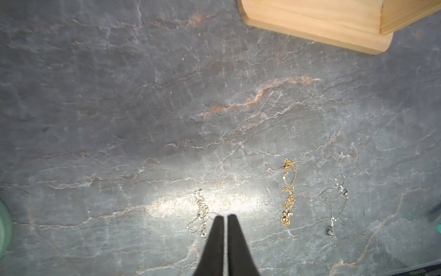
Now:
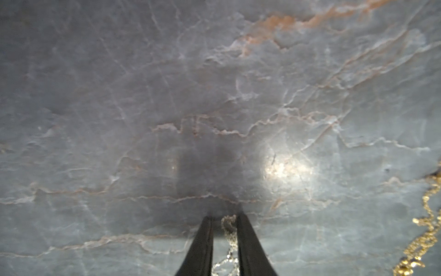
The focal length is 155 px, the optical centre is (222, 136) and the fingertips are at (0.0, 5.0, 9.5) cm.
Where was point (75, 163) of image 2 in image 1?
[122, 162]
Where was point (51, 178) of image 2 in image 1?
[105, 171]
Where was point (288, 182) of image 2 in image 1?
[225, 171]
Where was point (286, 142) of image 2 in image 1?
[223, 152]
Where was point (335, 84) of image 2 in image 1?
[239, 129]
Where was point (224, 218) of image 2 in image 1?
[196, 191]
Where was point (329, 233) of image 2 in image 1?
[246, 198]
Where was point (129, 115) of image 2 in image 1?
[155, 139]
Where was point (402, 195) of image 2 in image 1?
[274, 176]
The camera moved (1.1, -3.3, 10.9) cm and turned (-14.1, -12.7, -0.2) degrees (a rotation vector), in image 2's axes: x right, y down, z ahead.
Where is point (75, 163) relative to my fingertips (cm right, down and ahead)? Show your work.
Match in image 1: (122, 162)
Lens distortion: small
With the camera's turn undone = (122, 162) rotated by (14.1, 12.7, 0.2) degrees = (166, 122)
Parallax in x = 166 − 75 = 91 px
Pixels from centre = 166 − 222 = -56 px
Depth = (focal length × move right − pixels from centre × move ahead) / parallax = (155 × 1.1 − (-56) × 10.9) / 91 = (170.5 − (-610.4)) / 91 = 780.9 / 91 = 8.6 cm
Right of the camera = (x − centre x) × depth / focal length = (75 − 222) × 8.6 / 155 = -8.2 cm
Down from the camera = (y − centre y) × depth / focal length = (163 − 136) × 8.6 / 155 = 1.5 cm
Offset = (right, down, depth) − fingertips = (-8.2, 1.5, 8.6) − (0.0, 5.0, 9.5) = (-8.2, -3.5, -0.9) cm
If I closed now, would that point be between the fingertips? no
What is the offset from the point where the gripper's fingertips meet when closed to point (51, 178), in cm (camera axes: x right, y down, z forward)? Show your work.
Match in image 1: (105, 171)
Lens distortion: small
With the camera's turn undone = (105, 171) rotated by (14.1, 12.7, 0.2) degrees = (154, 130)
Parallax in x = 154 − 51 = 103 px
Pixels from centre = 154 − 222 = -68 px
Depth = (focal length × move right − pixels from centre × move ahead) / parallax = (155 × 1.1 − (-68) × 10.9) / 103 = (170.5 − (-741.2)) / 103 = 911.7 / 103 = 8.9 cm
Right of the camera = (x − centre x) × depth / focal length = (51 − 222) × 8.9 / 155 = -9.8 cm
Down from the camera = (y − centre y) × depth / focal length = (178 − 136) × 8.9 / 155 = 2.4 cm
Offset = (right, down, depth) − fingertips = (-9.8, 2.4, 8.9) − (0.0, 5.0, 9.5) = (-9.8, -2.6, -0.6) cm
If I closed now, would that point be between the fingertips? no
